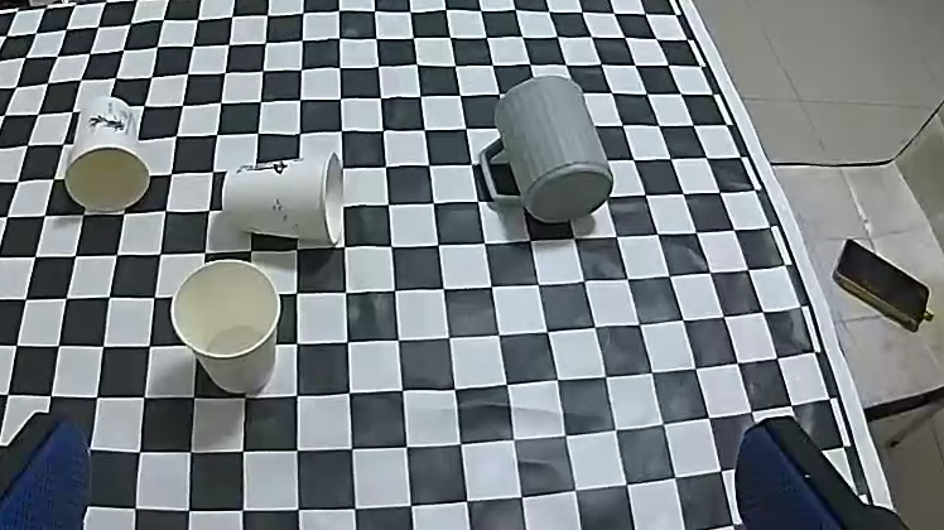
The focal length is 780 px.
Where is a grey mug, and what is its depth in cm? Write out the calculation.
Location: (553, 153)
Opposite edges: (514, 87), (563, 221)
Size in the image = √((563 − 514)² + (221 − 87)²) = 143 px
True size ≈ 11.9 cm
Distance from the camera = focal length × true size ÷ size in the image = 780 × 11.9 ÷ 143 = 64.9 cm
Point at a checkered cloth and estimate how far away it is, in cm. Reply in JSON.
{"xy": [476, 488], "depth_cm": 50.8}
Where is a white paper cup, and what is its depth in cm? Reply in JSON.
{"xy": [224, 312], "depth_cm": 50.4}
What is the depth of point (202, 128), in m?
0.704
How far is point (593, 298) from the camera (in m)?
0.608
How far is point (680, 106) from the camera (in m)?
0.751
